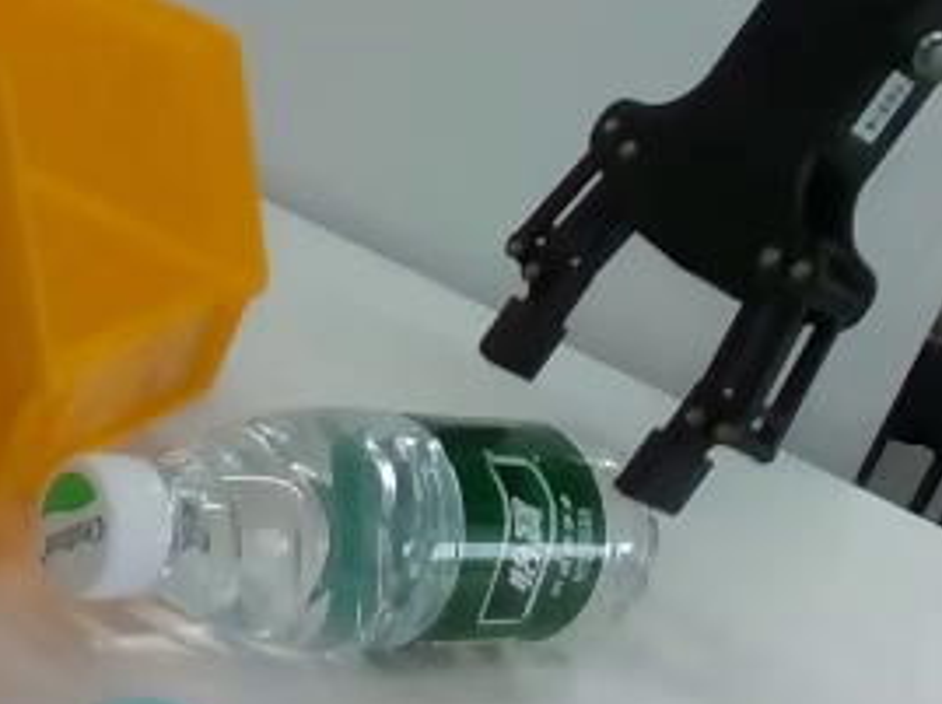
**Which side of the image has the bottle seen at <327, 527> in it, left or right?**
left

**If the goal is to get the bottle seen at <327, 527> nearer the photo's vertical midline, should I tap its left or right side?**
left

